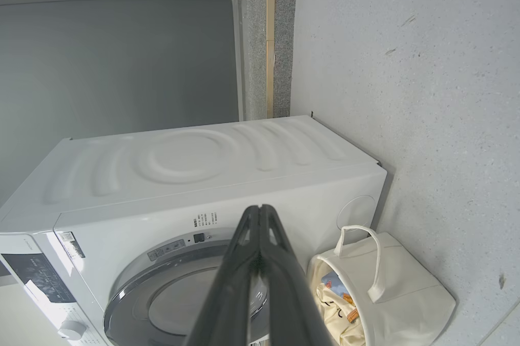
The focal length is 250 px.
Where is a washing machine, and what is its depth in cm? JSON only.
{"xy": [108, 233], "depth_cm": 46.4}
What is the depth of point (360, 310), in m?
0.46
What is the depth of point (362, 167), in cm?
60.5
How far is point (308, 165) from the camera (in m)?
0.60
